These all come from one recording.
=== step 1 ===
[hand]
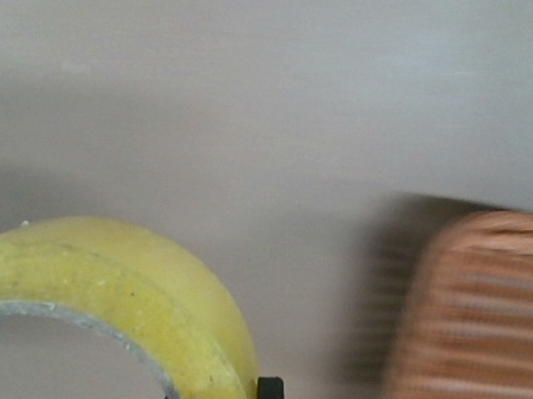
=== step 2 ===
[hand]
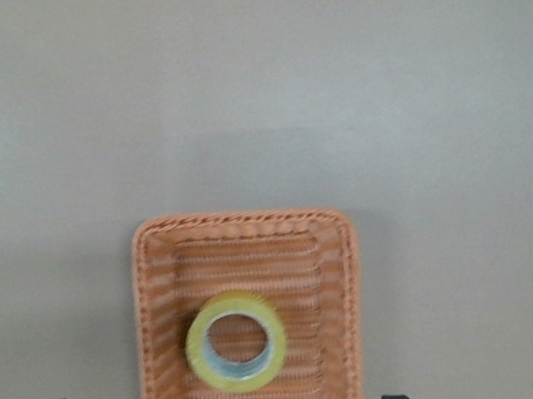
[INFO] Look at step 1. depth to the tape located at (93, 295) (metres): 0.116
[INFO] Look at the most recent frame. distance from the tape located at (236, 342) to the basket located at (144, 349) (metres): 0.110
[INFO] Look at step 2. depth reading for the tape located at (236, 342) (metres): 0.629
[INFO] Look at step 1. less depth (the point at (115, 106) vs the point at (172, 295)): point at (172, 295)
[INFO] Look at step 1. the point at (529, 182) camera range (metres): 0.333
